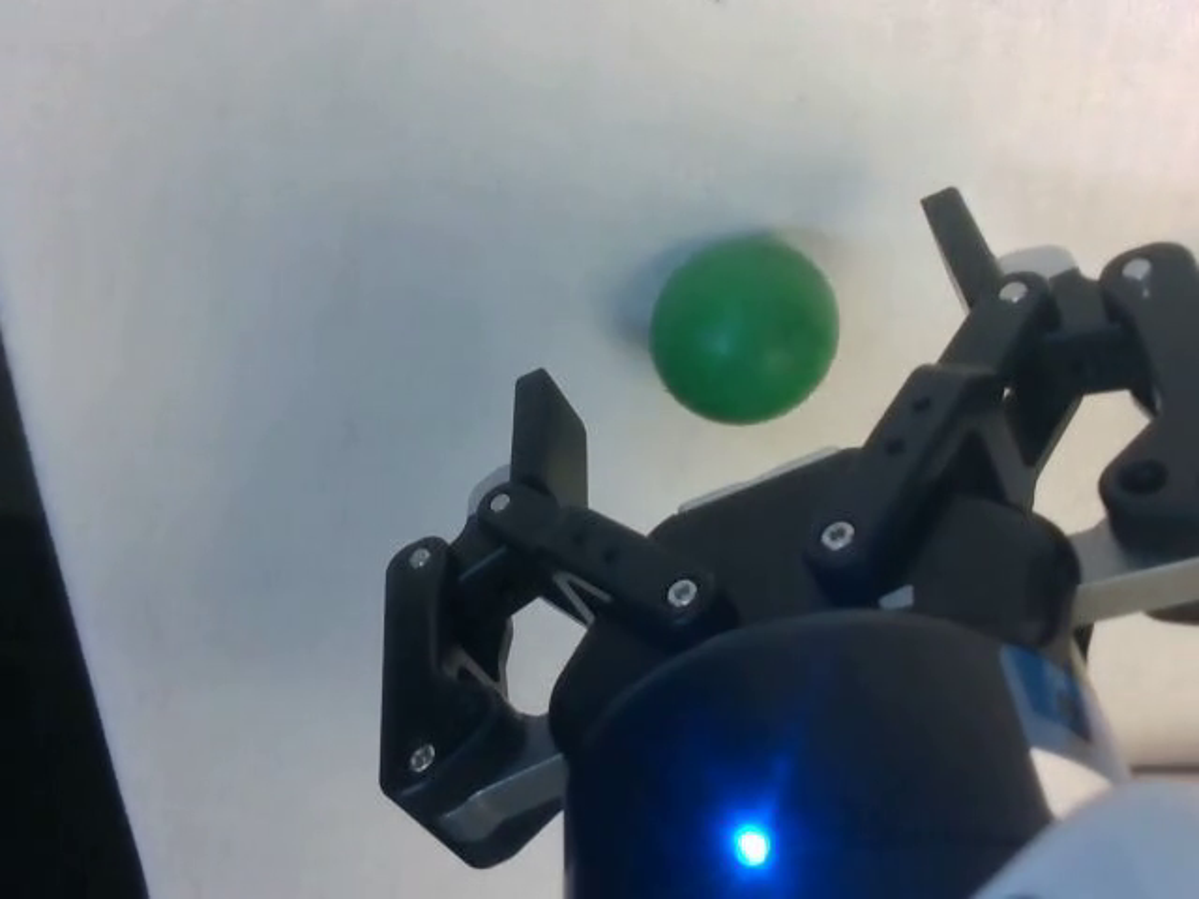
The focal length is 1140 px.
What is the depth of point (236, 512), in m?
0.344
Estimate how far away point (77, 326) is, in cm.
30.4
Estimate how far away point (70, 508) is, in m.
0.346
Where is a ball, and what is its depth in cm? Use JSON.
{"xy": [744, 330], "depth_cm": 24.7}
